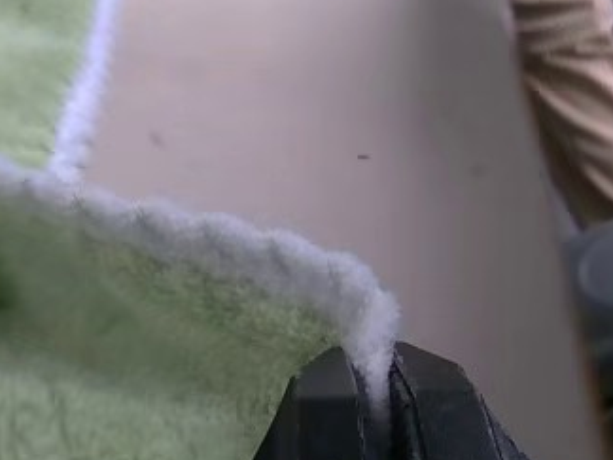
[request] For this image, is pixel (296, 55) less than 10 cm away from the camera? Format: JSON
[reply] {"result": false}
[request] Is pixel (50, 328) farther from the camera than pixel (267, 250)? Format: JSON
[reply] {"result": true}
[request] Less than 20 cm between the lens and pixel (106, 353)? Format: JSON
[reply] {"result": true}
